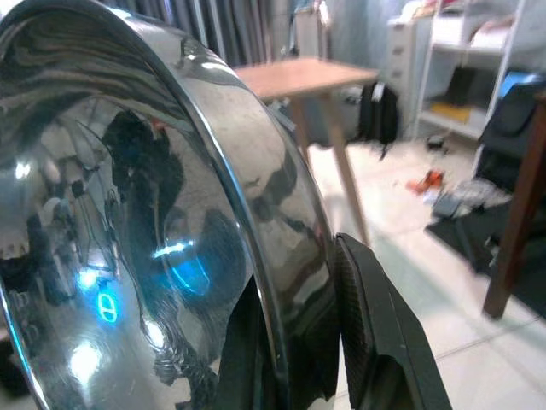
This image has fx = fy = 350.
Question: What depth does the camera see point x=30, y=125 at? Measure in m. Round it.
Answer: 0.14

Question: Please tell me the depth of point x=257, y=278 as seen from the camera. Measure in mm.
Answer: 64

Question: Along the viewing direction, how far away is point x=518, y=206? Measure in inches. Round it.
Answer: 32

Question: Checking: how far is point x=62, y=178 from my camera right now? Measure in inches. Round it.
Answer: 6

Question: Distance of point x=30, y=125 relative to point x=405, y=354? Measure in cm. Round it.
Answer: 16

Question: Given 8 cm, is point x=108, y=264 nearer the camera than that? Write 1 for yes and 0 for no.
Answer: 0

